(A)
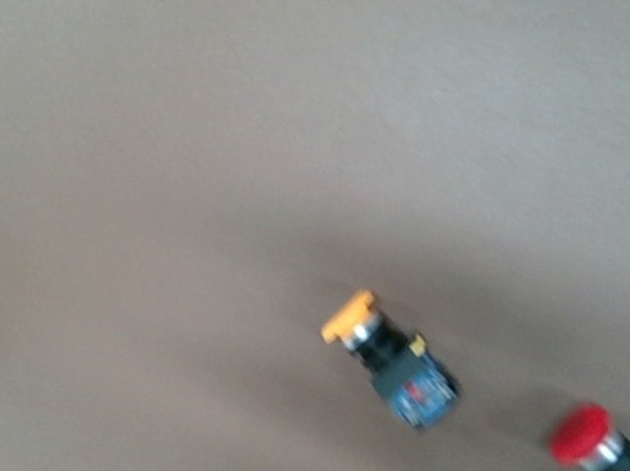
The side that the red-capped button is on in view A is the right.
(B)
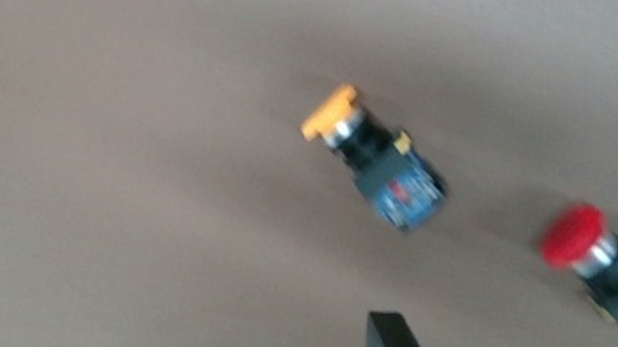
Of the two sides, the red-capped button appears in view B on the right.
